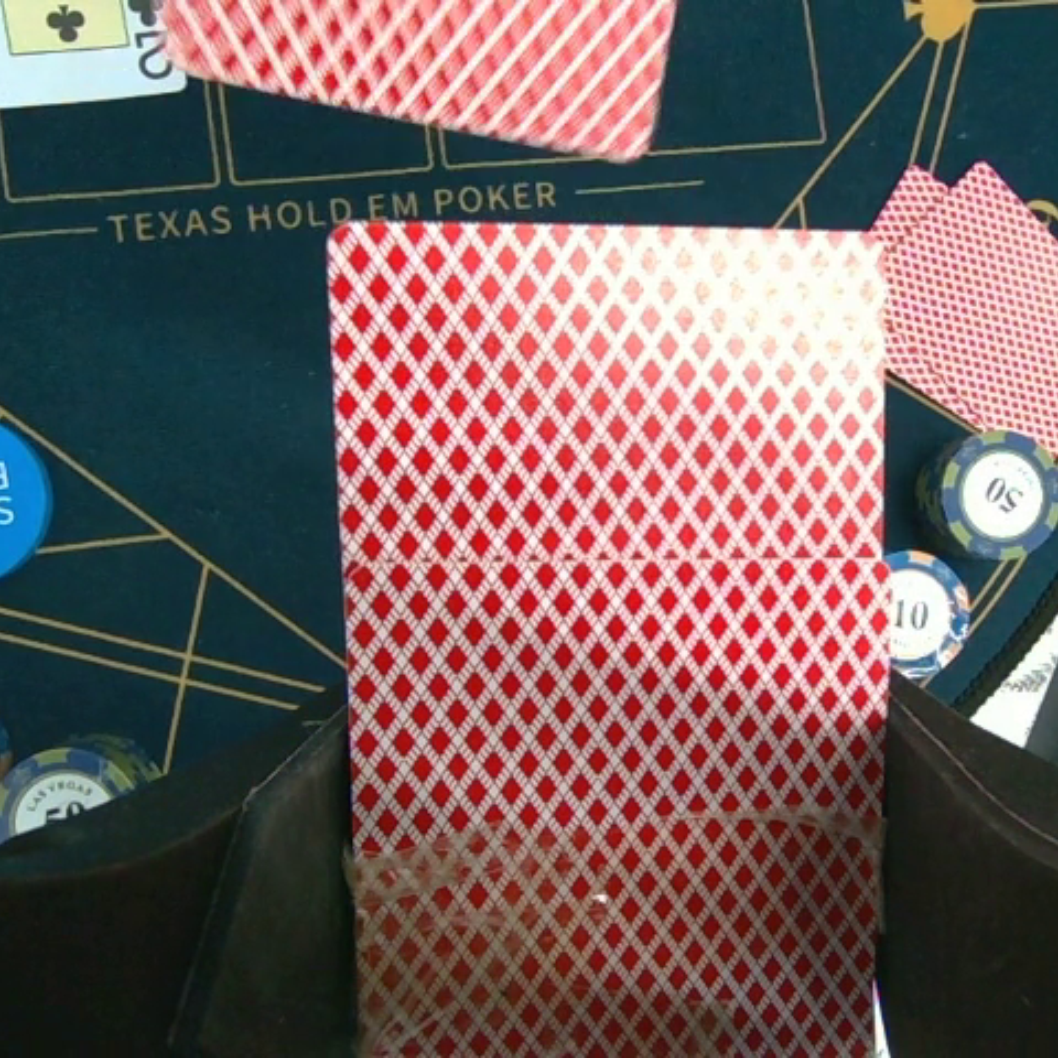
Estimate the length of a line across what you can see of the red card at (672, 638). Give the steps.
True size ≈ 6.1 cm
Endpoints: (348, 644), (882, 635)
Size in pixels = √((882 - 348)² + (644 - 635)²) = 534 px
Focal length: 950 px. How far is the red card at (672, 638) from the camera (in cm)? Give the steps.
Distance = focal length × true size / size in pixels = 950 × 6.1 / 534 = 10.9 cm
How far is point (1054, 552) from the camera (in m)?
0.318
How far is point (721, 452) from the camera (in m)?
0.107
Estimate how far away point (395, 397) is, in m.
0.102
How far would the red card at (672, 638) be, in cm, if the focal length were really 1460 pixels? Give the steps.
Distance = focal length × true size / size in pixels = 1460 × 6.1 / 534 = 16.7 cm
